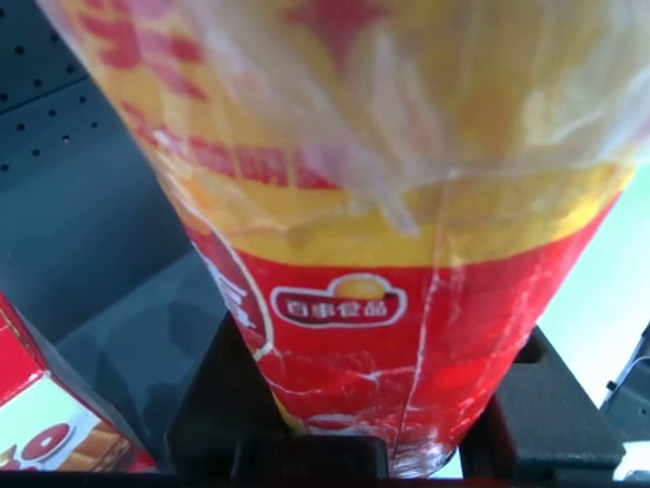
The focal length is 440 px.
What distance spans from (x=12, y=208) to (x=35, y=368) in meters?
0.262

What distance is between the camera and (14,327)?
0.432ft

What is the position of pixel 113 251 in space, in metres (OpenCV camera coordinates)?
(-0.150, 0.006, 0.315)

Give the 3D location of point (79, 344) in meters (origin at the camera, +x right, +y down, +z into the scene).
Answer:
(-0.149, 0.062, 0.269)

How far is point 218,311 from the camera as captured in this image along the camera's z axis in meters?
0.286

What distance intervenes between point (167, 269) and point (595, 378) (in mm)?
425

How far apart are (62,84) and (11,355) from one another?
28.1cm

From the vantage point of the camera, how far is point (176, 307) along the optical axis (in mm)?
287

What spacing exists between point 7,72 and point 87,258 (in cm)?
13.8

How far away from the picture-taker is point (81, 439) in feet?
0.522

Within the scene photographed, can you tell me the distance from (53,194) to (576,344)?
0.511 metres

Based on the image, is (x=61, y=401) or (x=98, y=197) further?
(x=98, y=197)

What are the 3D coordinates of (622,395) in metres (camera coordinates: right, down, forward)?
(0.290, 0.147, 0.424)

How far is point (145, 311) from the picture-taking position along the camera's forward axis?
284mm

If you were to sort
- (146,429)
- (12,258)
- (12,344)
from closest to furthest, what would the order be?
(12,344), (146,429), (12,258)

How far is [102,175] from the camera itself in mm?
360

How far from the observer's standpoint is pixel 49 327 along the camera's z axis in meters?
0.277

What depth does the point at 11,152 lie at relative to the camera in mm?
334

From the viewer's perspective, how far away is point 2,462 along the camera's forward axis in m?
0.131

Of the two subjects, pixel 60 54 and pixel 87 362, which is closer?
pixel 87 362

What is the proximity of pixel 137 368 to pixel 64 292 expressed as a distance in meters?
0.081

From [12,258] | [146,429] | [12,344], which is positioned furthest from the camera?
[12,258]

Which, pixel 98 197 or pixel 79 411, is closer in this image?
pixel 79 411
